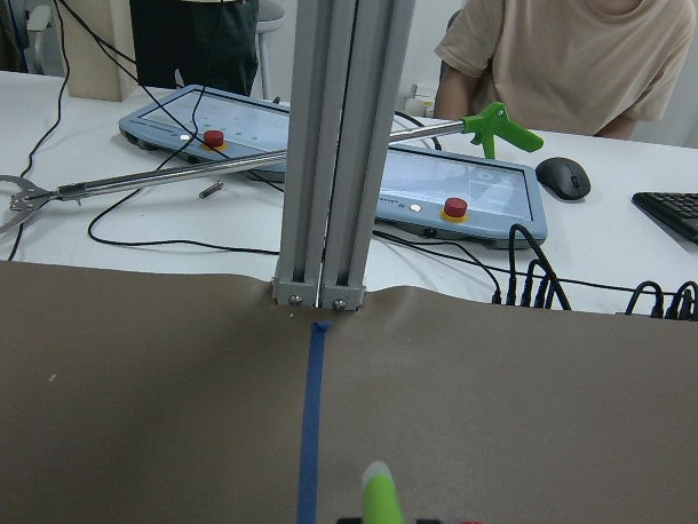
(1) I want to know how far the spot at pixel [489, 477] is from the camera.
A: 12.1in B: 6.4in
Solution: A
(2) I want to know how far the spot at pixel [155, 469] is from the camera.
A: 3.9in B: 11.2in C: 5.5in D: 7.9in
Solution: B
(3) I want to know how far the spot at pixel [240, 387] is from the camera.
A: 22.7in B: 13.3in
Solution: B
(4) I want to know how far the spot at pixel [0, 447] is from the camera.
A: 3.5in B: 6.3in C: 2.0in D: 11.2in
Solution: D
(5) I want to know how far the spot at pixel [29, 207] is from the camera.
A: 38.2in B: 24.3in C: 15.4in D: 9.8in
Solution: B
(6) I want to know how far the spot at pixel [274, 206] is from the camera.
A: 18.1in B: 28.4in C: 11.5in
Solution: B
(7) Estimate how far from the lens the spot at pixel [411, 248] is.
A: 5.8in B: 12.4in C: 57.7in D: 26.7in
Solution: D
